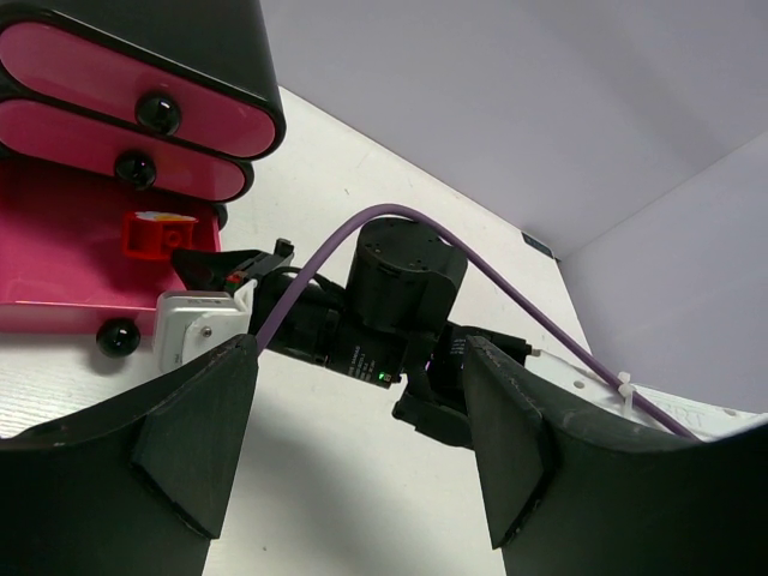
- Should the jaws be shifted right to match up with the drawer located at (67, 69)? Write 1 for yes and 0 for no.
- 0
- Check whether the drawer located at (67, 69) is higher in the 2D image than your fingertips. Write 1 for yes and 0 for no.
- 1.
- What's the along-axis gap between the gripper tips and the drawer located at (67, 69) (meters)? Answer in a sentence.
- In the pointing direction, the distance still to close between the jaws and the drawer located at (67, 69) is 0.21 m.
